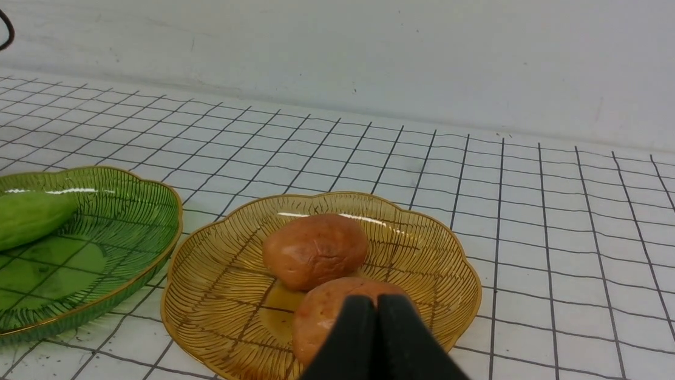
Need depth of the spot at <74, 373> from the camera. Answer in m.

That's 0.414 meters.

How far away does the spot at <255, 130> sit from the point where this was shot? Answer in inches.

The depth is 31.6 inches.

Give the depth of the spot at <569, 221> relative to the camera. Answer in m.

It's roughly 0.594 meters from the lens.

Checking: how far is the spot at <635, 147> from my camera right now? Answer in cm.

About 75.4 centimeters from the camera.

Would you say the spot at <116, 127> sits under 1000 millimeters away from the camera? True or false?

true

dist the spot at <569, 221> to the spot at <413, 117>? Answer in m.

Estimated: 0.314 meters.

